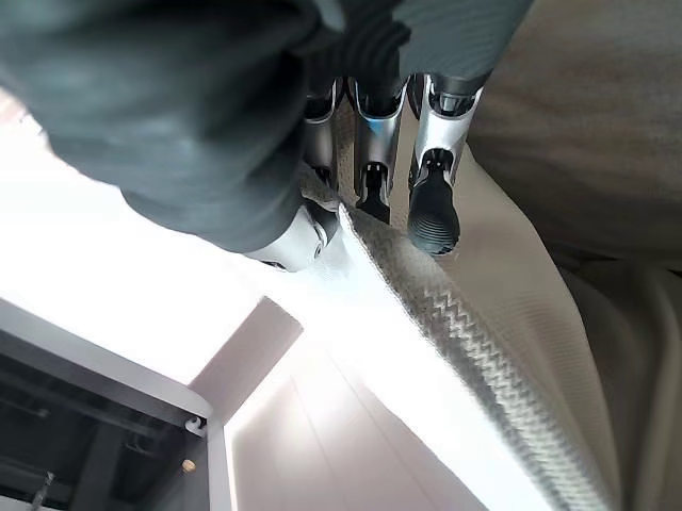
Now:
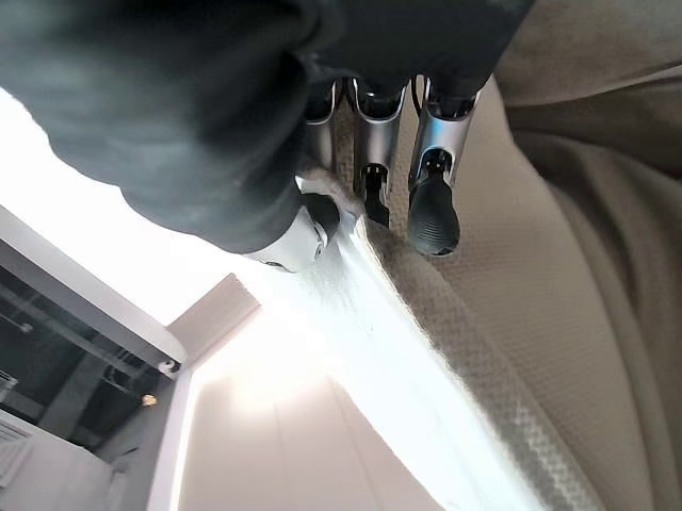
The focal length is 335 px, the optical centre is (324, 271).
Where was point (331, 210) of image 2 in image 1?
on the gripper
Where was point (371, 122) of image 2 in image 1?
moved
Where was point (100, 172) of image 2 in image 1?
on the gripper
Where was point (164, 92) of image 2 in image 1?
on the gripper
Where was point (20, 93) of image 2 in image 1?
on the gripper
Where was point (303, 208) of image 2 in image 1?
on the gripper
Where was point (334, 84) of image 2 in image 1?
on the gripper
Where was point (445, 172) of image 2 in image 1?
on the gripper
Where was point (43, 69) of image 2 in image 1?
on the gripper
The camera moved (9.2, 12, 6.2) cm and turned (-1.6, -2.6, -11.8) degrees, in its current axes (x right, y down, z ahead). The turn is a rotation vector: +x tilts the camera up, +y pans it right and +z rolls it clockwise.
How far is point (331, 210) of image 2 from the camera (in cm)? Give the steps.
In image 1: it moves with the camera, so can't triangulate
Depth by eye ≈ 10.5 cm
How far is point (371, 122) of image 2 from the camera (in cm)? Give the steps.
In image 1: it moved, so can't triangulate
Depth by eye ≈ 10.7 cm
